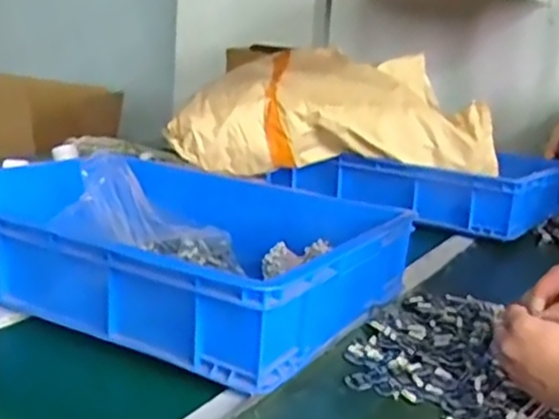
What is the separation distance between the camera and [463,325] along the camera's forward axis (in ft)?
2.905

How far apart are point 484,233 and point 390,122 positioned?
0.289 m

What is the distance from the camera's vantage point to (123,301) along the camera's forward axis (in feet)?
2.424

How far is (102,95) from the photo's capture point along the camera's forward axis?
2.387m

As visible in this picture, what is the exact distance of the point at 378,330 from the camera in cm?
83.9

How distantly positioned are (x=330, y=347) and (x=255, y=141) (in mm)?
650

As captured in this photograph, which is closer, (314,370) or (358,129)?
(314,370)

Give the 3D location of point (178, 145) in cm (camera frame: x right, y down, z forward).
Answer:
(-19.9, -12.6, 134.8)

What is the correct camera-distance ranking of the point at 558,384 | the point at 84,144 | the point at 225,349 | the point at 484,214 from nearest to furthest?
the point at 558,384
the point at 225,349
the point at 484,214
the point at 84,144

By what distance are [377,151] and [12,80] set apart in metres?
1.520

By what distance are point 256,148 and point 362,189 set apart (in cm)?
24.4

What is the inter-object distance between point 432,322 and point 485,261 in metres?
0.493

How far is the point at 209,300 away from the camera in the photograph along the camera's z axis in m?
0.672

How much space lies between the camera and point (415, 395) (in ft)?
2.331

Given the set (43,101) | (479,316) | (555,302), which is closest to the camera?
(555,302)

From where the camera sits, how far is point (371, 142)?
4.540 feet

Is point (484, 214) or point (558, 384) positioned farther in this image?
point (484, 214)

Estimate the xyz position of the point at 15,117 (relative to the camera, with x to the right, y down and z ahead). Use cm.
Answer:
(-91.2, -32.0, 238.9)

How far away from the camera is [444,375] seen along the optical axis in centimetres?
74.7

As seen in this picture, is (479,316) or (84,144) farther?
(84,144)

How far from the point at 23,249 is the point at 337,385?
0.399 meters

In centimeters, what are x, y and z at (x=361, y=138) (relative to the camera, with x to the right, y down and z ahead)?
(16.4, -14.3, 136.2)

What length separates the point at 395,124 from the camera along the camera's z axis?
4.496 feet
